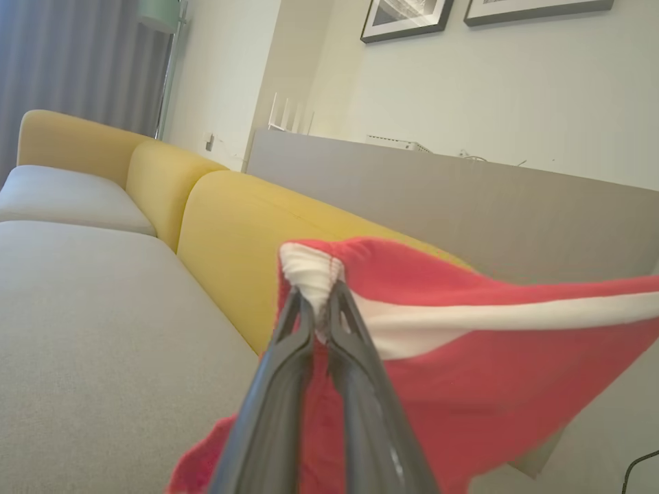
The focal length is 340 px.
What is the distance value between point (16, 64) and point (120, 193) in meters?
1.661

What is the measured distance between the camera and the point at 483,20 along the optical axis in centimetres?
107.6

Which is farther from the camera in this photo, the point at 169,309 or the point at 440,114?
the point at 440,114

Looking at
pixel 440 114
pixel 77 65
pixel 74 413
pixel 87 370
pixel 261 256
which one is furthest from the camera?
pixel 77 65

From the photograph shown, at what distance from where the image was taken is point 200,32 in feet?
7.828

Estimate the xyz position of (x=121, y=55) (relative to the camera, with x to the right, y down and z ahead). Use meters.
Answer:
(-1.742, -1.617, 2.747)

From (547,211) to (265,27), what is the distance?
1569 mm

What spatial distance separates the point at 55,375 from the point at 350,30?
1.718m

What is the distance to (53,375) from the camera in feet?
1.494

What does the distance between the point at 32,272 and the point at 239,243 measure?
47.7 centimetres

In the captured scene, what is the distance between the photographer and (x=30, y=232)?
0.921 metres

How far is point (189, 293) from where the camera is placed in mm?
870

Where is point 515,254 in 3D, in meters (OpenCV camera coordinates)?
(0.387, 0.017, 0.706)

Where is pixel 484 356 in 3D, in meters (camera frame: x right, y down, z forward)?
(0.054, 0.038, 0.117)

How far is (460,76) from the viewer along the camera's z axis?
113.3cm

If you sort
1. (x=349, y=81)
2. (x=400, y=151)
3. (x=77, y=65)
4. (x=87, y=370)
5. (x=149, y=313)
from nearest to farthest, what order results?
(x=87, y=370) → (x=149, y=313) → (x=400, y=151) → (x=349, y=81) → (x=77, y=65)

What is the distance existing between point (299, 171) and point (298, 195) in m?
0.413

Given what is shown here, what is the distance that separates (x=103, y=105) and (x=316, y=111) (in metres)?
2.188

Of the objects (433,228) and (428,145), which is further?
(428,145)

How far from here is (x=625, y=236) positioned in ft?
1.882

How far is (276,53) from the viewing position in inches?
62.72

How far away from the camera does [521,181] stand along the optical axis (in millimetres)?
714
